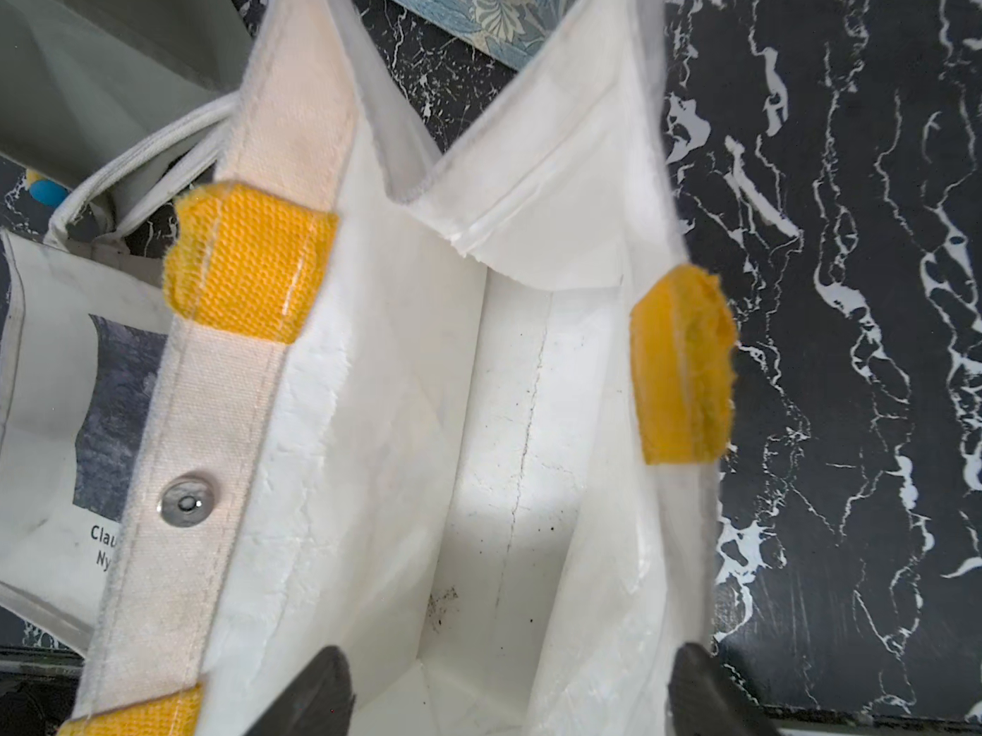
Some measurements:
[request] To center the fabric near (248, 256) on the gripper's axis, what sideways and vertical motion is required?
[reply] Left 75 millimetres and up 62 millimetres
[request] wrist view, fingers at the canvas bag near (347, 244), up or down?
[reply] Up
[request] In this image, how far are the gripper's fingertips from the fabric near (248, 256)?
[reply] 121 millimetres
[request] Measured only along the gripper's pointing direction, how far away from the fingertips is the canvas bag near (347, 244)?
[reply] 92 millimetres
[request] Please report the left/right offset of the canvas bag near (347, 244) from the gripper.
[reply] Left 54 millimetres
